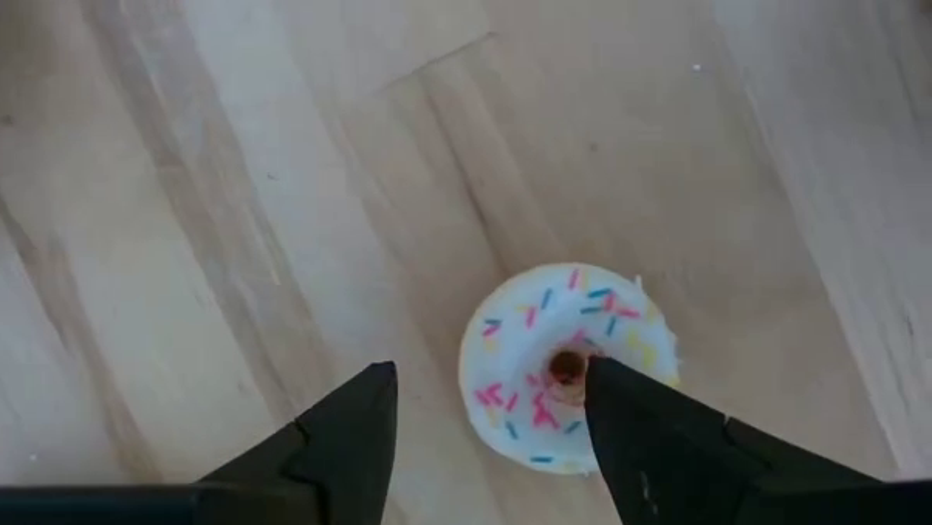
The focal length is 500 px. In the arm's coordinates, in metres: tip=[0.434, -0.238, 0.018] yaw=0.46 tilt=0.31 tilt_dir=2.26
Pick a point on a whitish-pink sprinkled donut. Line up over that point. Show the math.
Whitish-pink sprinkled donut: at (568, 367)
Going straight down, the gripper lands at: (486, 364)
Offset right in the image ≈ 0.020 m
Offset up in the image ≈ -0.001 m
Image right, in the arm's axes = (cos(yaw), sin(yaw)) = (cos(0.46), sin(0.46)) = (0.896, 0.444)
Image up, in the arm's axes = (-sin(yaw), cos(yaw)) = (-0.444, 0.896)
Move = offset right × image right + offset up × image up = 0.020 × (0.896, 0.444) + (-0.001) × (-0.444, 0.896) = (0.018, 0.008) m
Goal = tip + move = (0.434, -0.238) + (0.018, 0.008) = (0.452, -0.230) m
Length of the move = √(0.018² + 0.008²) = 0.01970 m
Lined up before moving (within 0.02 m)? 0.01970 < 0.02, so yes
